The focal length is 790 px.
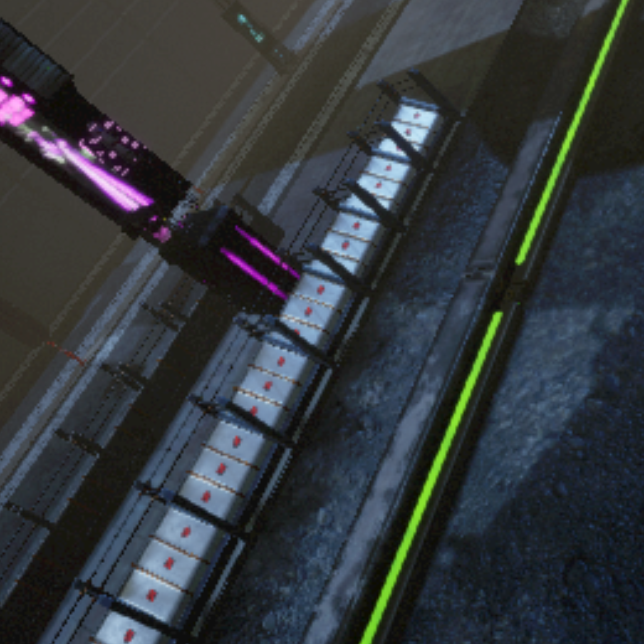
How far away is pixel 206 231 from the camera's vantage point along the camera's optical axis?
475 inches

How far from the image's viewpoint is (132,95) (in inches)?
1001

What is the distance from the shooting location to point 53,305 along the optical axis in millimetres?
24418

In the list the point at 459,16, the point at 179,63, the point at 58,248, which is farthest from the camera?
the point at 179,63

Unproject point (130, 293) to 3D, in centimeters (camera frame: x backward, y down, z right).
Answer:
(-2073, -90, -451)

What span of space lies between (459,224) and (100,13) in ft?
55.9

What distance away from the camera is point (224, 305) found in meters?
15.3

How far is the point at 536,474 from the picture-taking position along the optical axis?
30.7ft

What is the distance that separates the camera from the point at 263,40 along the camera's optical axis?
2224 centimetres

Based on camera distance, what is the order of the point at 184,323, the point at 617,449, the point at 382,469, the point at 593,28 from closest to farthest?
the point at 617,449 < the point at 382,469 < the point at 593,28 < the point at 184,323

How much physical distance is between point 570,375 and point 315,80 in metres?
13.4

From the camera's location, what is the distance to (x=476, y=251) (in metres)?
11.3

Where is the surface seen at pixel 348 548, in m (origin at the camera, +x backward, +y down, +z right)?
(-10.04, 2.52, 0.40)

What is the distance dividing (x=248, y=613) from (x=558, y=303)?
17.6 feet

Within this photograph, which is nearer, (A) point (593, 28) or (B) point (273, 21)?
(A) point (593, 28)

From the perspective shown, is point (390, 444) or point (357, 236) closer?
point (390, 444)

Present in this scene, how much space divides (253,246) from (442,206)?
119 inches

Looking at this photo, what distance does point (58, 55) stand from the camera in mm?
23998

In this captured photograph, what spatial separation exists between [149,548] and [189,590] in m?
0.76

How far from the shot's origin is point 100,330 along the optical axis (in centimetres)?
2076

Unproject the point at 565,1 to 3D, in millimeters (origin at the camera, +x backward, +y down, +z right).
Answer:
(-14211, -6279, 4760)

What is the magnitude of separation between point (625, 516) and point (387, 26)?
14451mm

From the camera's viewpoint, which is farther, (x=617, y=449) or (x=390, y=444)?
(x=390, y=444)
